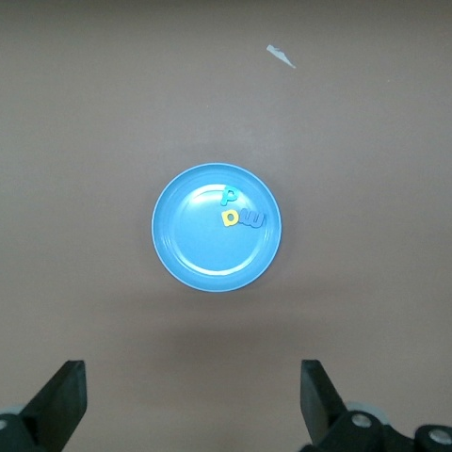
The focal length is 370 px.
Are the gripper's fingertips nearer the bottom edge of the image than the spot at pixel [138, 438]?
no
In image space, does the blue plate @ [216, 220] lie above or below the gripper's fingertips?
above
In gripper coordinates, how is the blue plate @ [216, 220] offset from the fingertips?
right by 0.7 centimetres / up by 4.1 centimetres / forward by 41.4 centimetres
